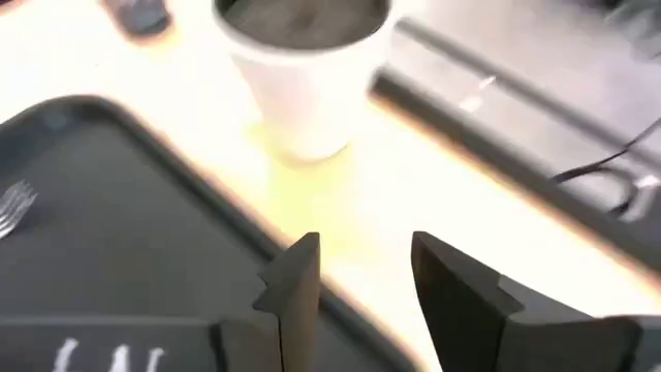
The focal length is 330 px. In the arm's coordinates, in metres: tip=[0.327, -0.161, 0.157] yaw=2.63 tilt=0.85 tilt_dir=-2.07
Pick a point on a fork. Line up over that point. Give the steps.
Fork: at (19, 196)
Where the gripper would land: (348, 312)
Error right in the picture ≈ -0.285 m
Error up in the picture ≈ 0.092 m
Picture right, in the arm's axes = (cos(yaw), sin(yaw)) = (cos(2.63), sin(2.63)) = (-0.872, 0.490)
Picture up, in the arm's axes = (-sin(yaw), cos(yaw)) = (-0.490, -0.872)
Move = error right * picture right + error up * picture up = -0.285 * (-0.872, 0.490) + 0.092 * (-0.490, -0.872) = (0.203, -0.220) m
Target = tip + move = (0.327, -0.161) + (0.203, -0.220) = (0.530, -0.381) m
Distance to move = sqrt(0.203^2 + (-0.220)^2) = 0.299 m
Already lined up (within 0.02 m)? 0.299 >= 0.02, so no
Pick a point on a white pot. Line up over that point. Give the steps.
White pot: at (311, 84)
Where the gripper would land: (348, 312)
Error right in the picture ≈ -0.024 m
Error up in the picture ≈ 0.118 m
Picture right, in the arm's axes = (cos(yaw), sin(yaw)) = (cos(2.63), sin(2.63)) = (-0.872, 0.490)
Picture up, in the arm's axes = (-sin(yaw), cos(yaw)) = (-0.490, -0.872)
Move = error right * picture right + error up * picture up = -0.024 * (-0.872, 0.490) + 0.118 * (-0.490, -0.872) = (-0.037, -0.115) m
Target = tip + move = (0.327, -0.161) + (-0.037, -0.115) = (0.290, -0.276) m
Distance to move = sqrt((-0.037)^2 + (-0.115)^2) = 0.121 m
Already lined up (within 0.02 m)? 0.121 >= 0.02, so no
